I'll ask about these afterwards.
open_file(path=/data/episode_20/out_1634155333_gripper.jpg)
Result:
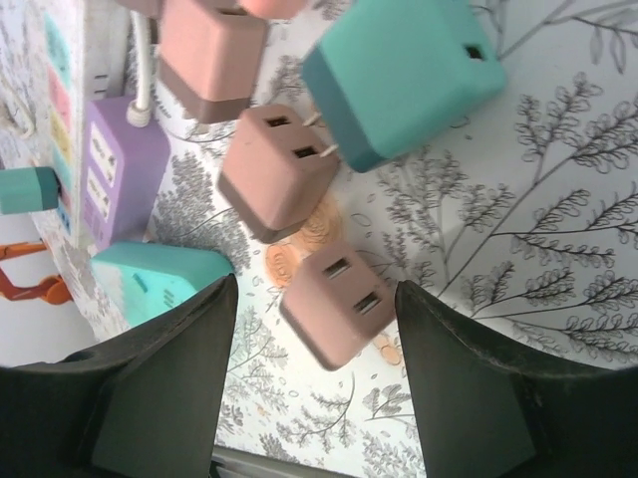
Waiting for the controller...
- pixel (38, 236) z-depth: 80.0 cm.
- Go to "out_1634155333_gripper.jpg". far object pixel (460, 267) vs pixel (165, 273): Pixel (165, 273).
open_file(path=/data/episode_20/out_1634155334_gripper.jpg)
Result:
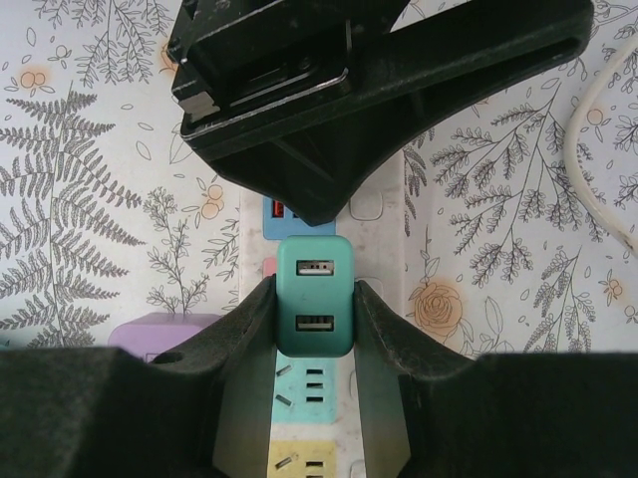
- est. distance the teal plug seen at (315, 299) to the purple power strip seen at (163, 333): 8.9 cm.
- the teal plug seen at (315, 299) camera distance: 12.8 cm.
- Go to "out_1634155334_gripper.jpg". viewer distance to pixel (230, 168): 12.2 cm.
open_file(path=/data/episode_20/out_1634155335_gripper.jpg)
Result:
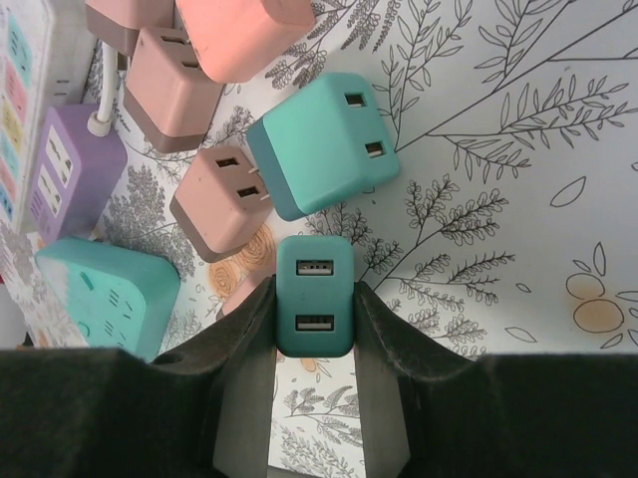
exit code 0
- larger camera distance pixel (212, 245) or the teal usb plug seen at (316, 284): Pixel (212, 245).
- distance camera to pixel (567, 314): 12.3 cm.
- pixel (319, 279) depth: 12.8 cm.
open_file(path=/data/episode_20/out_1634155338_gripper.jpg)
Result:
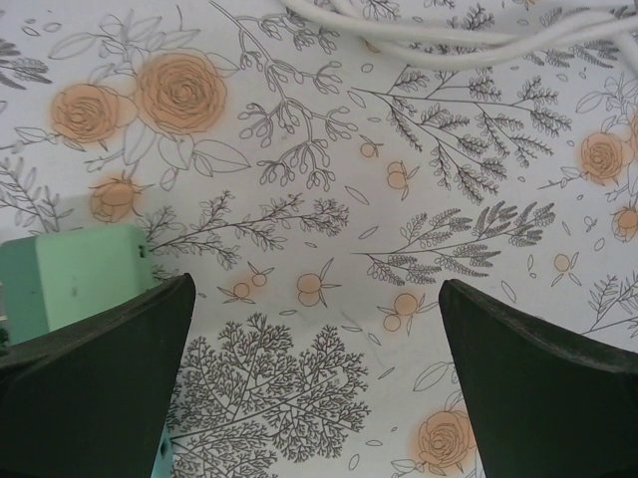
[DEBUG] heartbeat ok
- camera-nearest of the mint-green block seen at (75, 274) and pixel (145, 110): The mint-green block seen at (75, 274).
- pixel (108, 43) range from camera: 17.2 cm.
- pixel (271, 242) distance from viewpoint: 17.9 cm.
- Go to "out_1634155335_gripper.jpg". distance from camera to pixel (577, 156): 10.9 cm.
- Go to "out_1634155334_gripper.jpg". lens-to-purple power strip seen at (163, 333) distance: 17.9 cm.
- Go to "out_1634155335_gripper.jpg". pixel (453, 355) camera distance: 7.6 cm.
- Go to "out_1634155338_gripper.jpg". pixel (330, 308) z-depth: 18.2 cm.
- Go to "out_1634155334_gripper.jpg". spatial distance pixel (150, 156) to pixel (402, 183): 13.7 cm.
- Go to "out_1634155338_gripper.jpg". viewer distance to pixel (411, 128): 19.6 cm.
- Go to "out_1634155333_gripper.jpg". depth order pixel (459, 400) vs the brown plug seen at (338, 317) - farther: The brown plug seen at (338, 317).
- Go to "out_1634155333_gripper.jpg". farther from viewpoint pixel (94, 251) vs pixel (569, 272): Pixel (94, 251).
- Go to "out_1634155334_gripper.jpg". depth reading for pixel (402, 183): 18.5 cm.
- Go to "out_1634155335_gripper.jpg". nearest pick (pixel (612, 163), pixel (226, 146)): Pixel (612, 163).
